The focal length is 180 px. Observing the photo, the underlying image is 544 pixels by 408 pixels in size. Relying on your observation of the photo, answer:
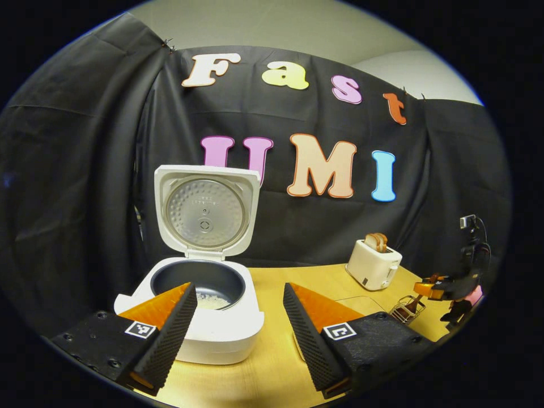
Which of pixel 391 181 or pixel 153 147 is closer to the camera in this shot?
pixel 153 147

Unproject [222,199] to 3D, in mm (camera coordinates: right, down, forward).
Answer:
(-104, -12, 376)

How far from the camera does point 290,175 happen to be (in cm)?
75.2

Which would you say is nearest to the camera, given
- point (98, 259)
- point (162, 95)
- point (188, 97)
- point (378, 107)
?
point (98, 259)

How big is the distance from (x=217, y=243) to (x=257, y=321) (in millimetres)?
265

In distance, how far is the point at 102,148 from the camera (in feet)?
1.242

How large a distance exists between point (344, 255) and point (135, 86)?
1.318 m

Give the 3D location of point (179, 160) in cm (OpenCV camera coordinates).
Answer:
(-38.0, -21.3, 66.4)

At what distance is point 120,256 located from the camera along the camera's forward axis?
1.644 ft

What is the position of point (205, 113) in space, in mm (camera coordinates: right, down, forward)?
(-272, -452, 658)

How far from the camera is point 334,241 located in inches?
33.32

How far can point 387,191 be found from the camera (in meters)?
0.798

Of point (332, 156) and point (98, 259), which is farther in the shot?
point (332, 156)

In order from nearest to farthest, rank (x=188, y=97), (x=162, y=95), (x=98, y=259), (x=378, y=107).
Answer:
(x=98, y=259) → (x=162, y=95) → (x=188, y=97) → (x=378, y=107)

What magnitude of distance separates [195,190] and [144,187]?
0.428m

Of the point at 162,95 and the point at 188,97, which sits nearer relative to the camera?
the point at 162,95

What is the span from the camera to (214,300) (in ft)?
1.250

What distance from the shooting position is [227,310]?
251 millimetres

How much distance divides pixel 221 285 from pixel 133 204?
536 millimetres

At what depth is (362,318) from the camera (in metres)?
0.071

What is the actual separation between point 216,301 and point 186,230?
0.716 ft

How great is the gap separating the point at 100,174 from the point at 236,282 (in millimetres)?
595

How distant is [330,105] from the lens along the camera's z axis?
0.711 metres
